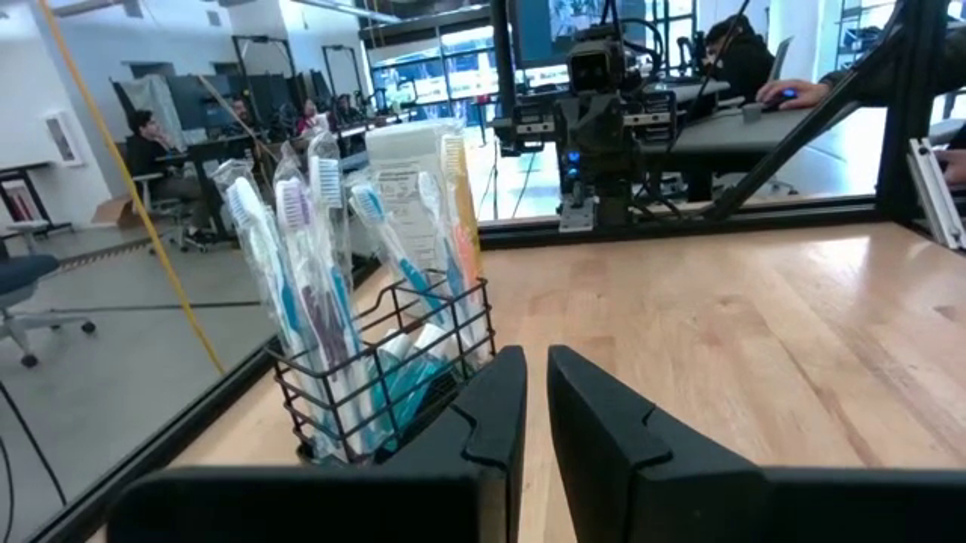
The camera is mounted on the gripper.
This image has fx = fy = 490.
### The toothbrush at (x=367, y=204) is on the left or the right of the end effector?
left

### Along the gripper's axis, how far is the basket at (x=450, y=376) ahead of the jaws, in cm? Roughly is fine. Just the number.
22

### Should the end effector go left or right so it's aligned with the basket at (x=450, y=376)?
left

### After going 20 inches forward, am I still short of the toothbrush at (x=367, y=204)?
no

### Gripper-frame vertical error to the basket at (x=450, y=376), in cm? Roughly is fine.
down: 14

